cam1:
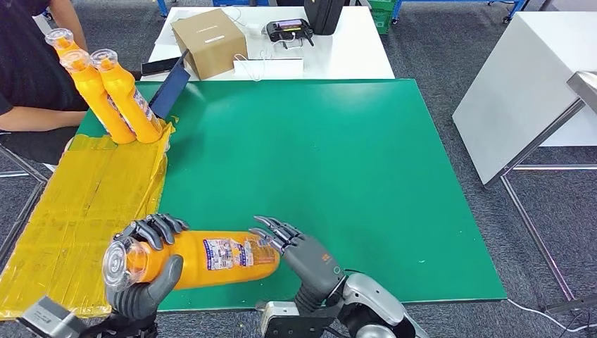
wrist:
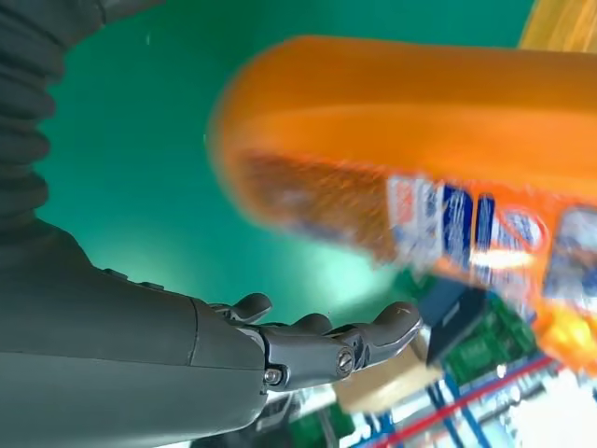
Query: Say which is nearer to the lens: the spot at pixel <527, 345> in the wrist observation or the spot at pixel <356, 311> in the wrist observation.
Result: spot at pixel <356, 311> in the wrist observation
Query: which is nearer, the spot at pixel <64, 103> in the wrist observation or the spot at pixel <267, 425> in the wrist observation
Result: spot at pixel <64, 103> in the wrist observation
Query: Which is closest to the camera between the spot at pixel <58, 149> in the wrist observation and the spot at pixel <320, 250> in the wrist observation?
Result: spot at pixel <58, 149> in the wrist observation
